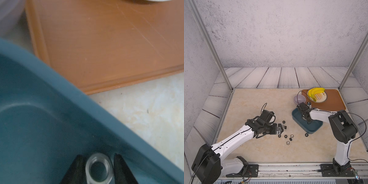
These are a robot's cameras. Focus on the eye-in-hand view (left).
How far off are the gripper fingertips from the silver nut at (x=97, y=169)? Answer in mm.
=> roughly 10mm
